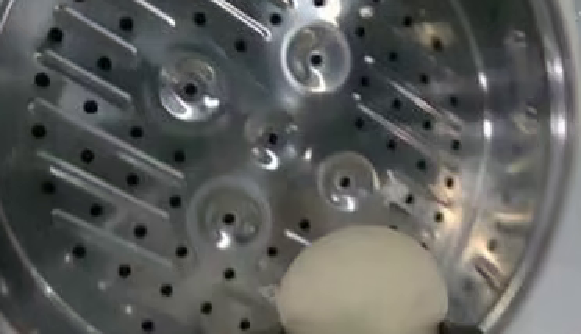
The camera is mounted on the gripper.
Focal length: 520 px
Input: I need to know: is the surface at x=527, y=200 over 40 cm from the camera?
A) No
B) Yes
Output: A
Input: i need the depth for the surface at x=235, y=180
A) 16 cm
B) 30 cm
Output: B
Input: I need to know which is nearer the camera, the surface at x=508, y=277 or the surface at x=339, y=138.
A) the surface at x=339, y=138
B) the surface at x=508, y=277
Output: B
